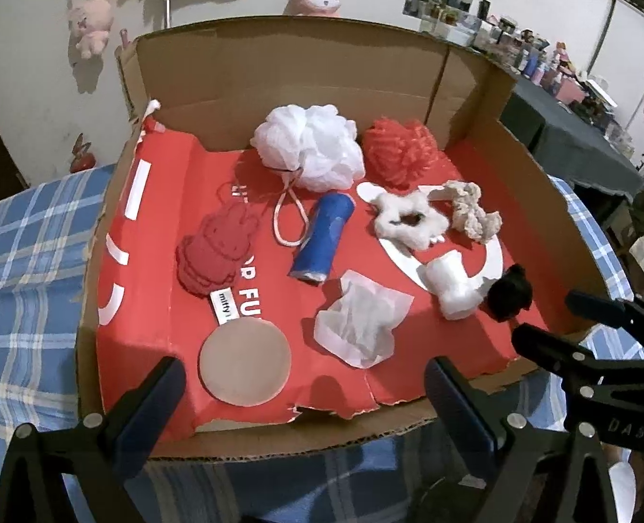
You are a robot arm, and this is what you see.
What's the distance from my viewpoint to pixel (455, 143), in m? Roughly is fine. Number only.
0.32
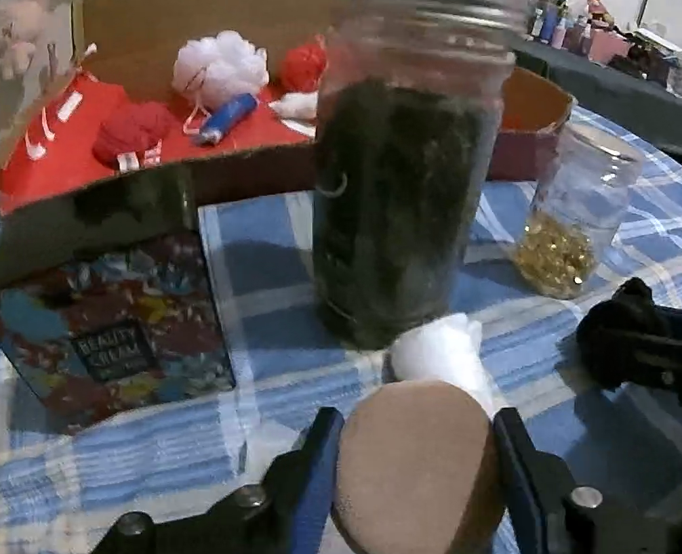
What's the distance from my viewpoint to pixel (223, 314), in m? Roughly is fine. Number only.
0.16
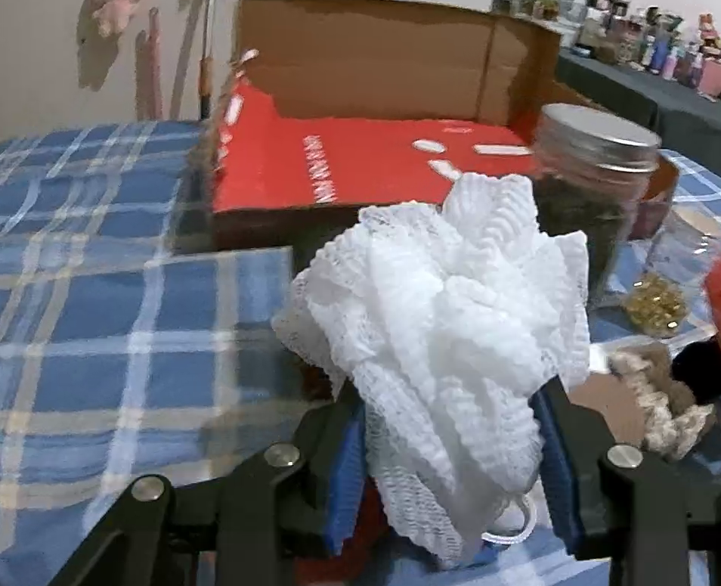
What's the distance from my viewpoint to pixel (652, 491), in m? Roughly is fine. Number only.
0.06
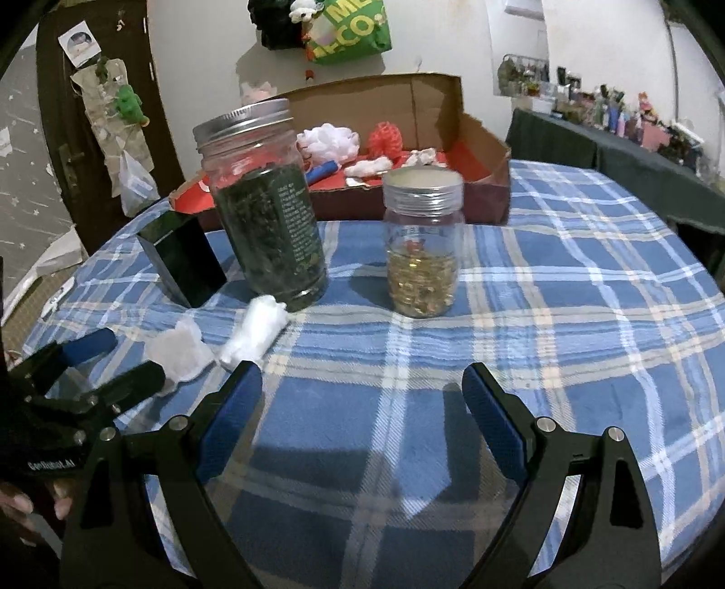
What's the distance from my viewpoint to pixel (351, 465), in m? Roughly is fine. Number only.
0.10
